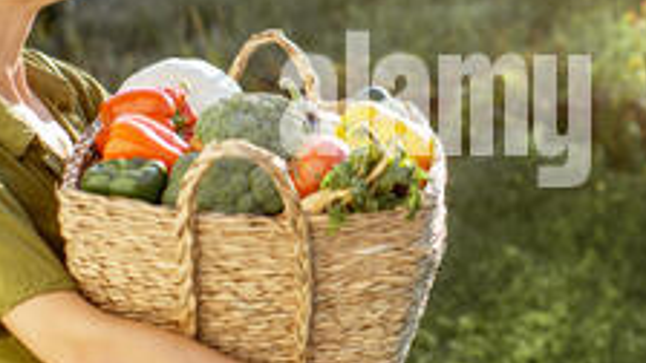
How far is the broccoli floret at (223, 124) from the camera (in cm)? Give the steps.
Edges: (266, 91), (217, 213)
Actual span ≈ 18.5 cm
Span in the image = √((266 − 217)² + (213 − 91)²) = 131 px
Focal length ≈ 1060 px
Distance from the camera = focal length × actual span ÷ span in the image = 1060 × 18.5 ÷ 131 = 149.7 cm
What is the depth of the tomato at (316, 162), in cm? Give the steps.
Edges: (342, 141), (298, 193)
Actual span ≈ 9.7 cm
Span in the image = √((342 − 298)² + (193 − 141)²) = 68 px
Distance from the camera = focal length × actual span ÷ span in the image = 1060 × 9.7 ÷ 68 = 151.2 cm
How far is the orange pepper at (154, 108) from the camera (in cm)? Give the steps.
Edges: (101, 106), (197, 117)
Actual span ≈ 15.2 cm
Span in the image = √((197 − 101)² + (117 − 106)²) = 97 px
Distance from the camera = focal length × actual span ÷ span in the image = 1060 × 15.2 ÷ 97 = 166.1 cm
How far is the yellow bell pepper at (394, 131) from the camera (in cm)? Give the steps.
Edges: (340, 115), (440, 148)
Actual span ≈ 16.3 cm
Span in the image = √((440 − 340)² + (148 − 115)²) = 105 px
Distance from the camera = focal length × actual span ÷ span in the image = 1060 × 16.3 ÷ 105 = 164.6 cm
